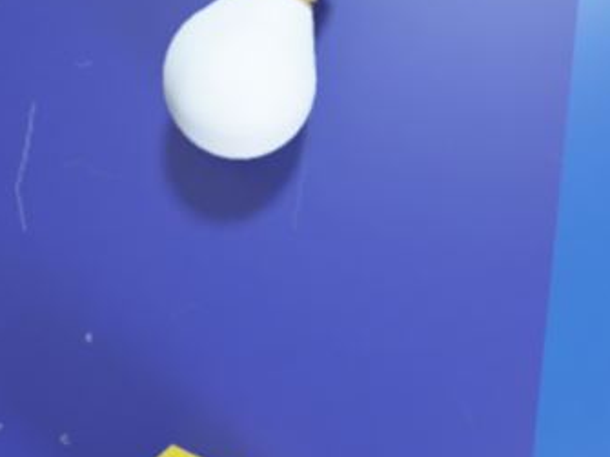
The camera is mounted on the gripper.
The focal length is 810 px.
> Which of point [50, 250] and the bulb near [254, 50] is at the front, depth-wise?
The bulb near [254, 50].
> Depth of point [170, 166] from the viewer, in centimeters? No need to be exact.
22 centimeters.
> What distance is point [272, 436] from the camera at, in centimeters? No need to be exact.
22 centimeters.
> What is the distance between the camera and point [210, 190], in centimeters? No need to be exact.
22 centimeters.
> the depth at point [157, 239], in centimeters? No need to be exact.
22 centimeters.
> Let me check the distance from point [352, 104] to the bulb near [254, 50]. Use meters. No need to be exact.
0.04 meters.
